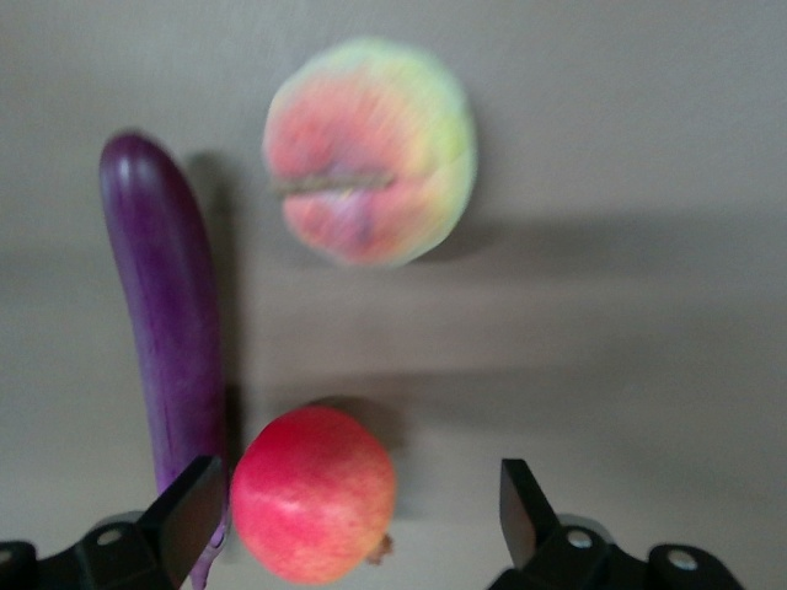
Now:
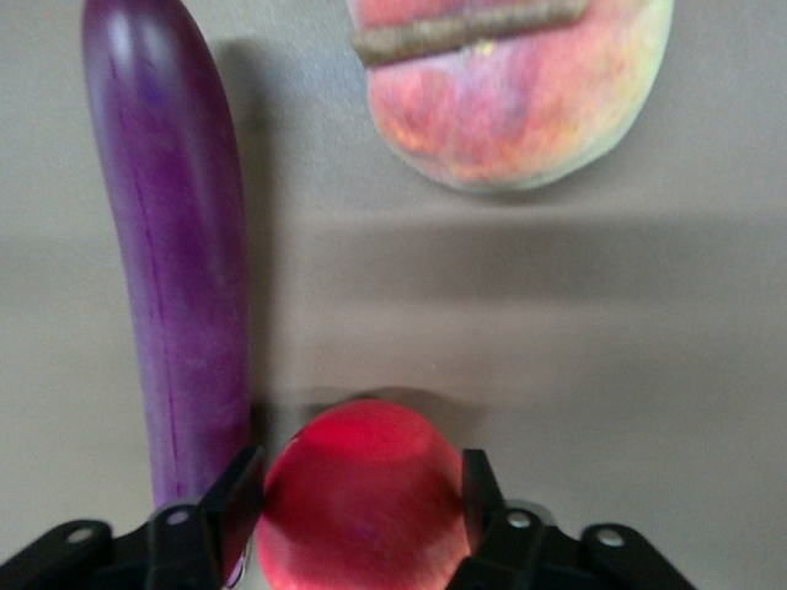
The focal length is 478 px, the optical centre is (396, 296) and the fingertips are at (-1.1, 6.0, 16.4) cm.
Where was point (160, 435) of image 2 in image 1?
[159, 435]
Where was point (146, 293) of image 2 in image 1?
[146, 336]
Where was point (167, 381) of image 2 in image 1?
[163, 397]
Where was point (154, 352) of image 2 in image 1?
[153, 376]
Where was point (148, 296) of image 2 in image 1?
[147, 338]
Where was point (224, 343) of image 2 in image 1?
[203, 367]
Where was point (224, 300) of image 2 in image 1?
[201, 338]
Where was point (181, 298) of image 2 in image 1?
[170, 339]
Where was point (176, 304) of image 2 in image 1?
[167, 343]
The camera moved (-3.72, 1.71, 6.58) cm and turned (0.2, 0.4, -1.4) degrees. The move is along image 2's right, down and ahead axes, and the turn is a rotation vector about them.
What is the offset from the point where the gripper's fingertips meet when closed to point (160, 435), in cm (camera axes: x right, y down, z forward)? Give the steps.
In image 1: (159, 435)
Lens distortion: small
With the camera's turn undone = (159, 435) rotated by (-0.2, -0.4, 1.4) degrees = (151, 431)
Disparity in x = 151 - 160 = -9 px, too small to triangulate
Depth ~ 17.1 cm
Right of the camera = (x - centre x) * depth / focal length = (160 - 396) * 17.1 / 478 = -8.4 cm
Down from the camera = (y - centre y) * depth / focal length = (435 - 296) * 17.1 / 478 = 5.0 cm
Offset = (right, down, depth) - fingertips = (-8.4, 5.0, 17.1) - (-1.1, 6.0, 16.4) = (-7.3, -1.0, 0.7) cm
Between the fingers? no
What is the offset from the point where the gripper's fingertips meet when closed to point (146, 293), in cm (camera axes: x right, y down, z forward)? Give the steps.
In image 1: (146, 336)
Lens distortion: small
With the camera's turn undone = (146, 336) rotated by (-0.2, -0.4, 1.4) degrees = (141, 332)
Disparity in y = 332 - 293 = 39 px
Pixels from centre = 332 - 296 = 36 px
Depth = (focal length * move down - pixels from centre * move ahead) / disparity = (478 * 1.71 - 36 * 6.58) / 39 = (817.38 - 236.88) / 39 = 580.5 / 39 = 14.9 cm
Right of the camera = (x - centre x) * depth / focal length = (146 - 396) * 14.9 / 478 = -7.8 cm
Down from the camera = (y - centre y) * depth / focal length = (293 - 296) * 14.9 / 478 = -0.1 cm
Offset = (right, down, depth) - fingertips = (-7.8, -0.1, 14.9) - (-1.1, 6.0, 16.4) = (-6.7, -6.1, -1.5) cm
Between the fingers? no
